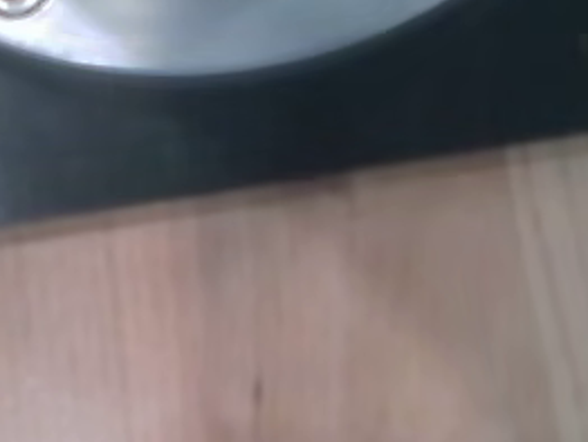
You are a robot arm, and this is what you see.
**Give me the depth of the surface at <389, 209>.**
171 mm.

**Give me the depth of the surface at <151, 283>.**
170 mm.

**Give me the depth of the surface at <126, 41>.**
154 mm.

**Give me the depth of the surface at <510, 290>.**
170 mm.

